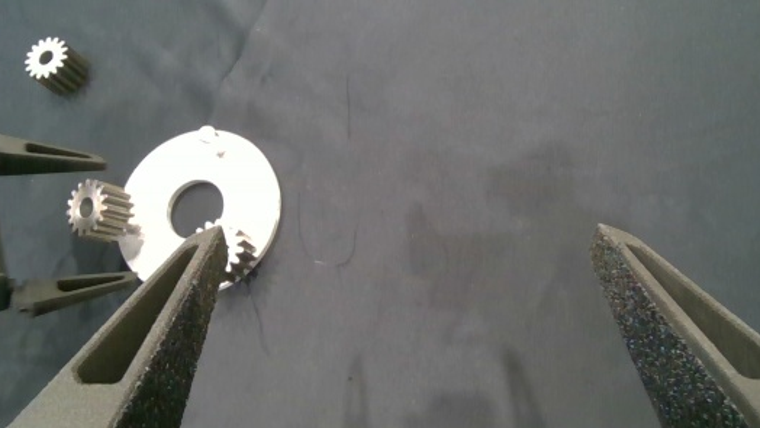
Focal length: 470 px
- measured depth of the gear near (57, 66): 42cm
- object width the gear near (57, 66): 5cm
